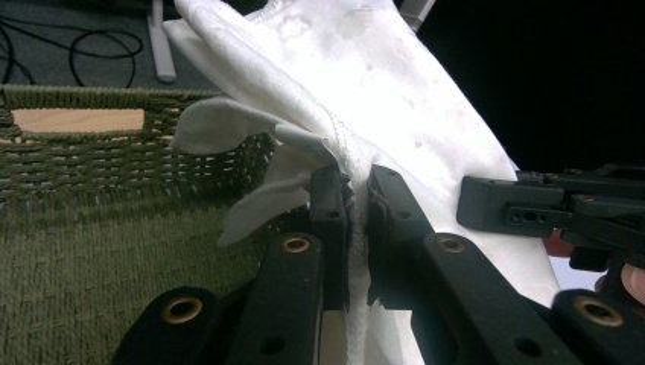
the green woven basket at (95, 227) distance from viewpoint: 28.3 cm
